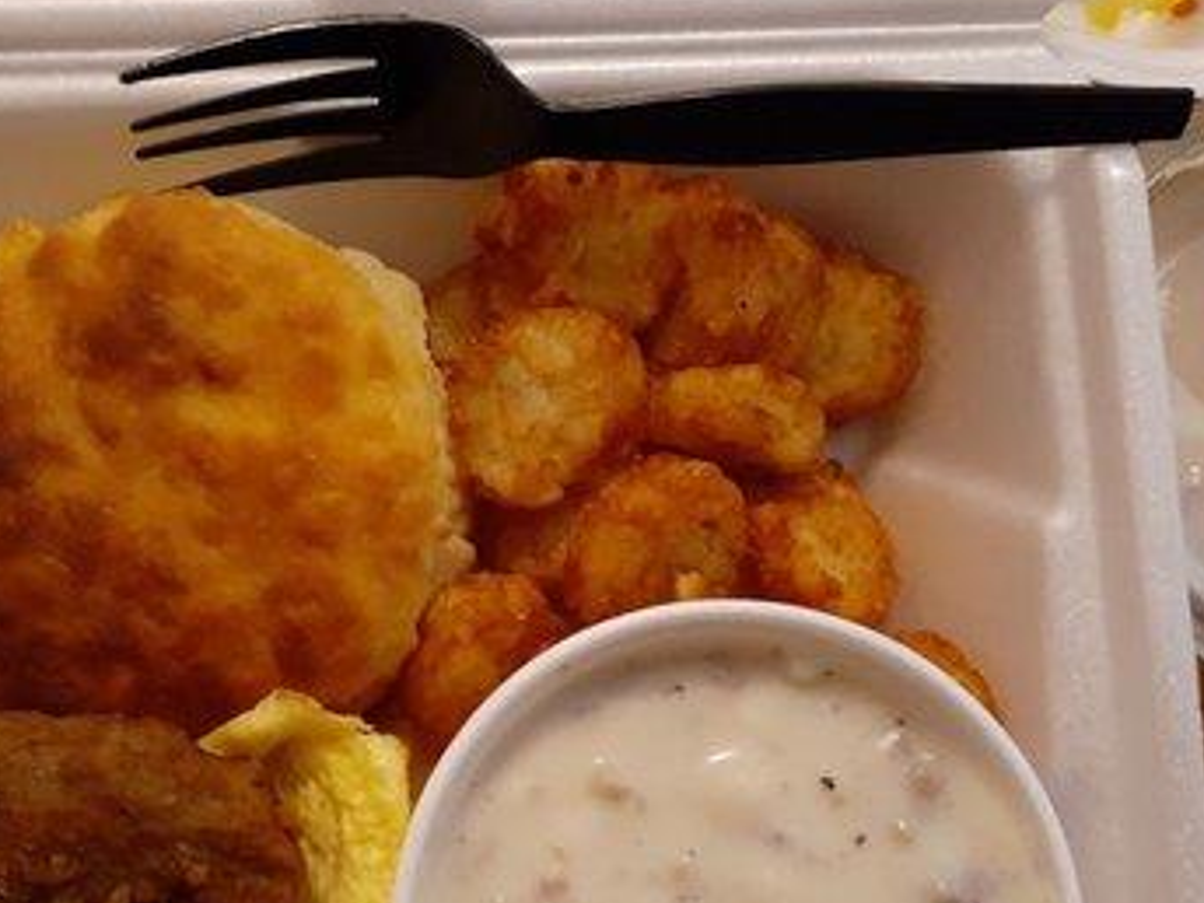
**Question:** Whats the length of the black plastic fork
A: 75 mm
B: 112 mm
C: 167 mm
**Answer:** C: 167 mm

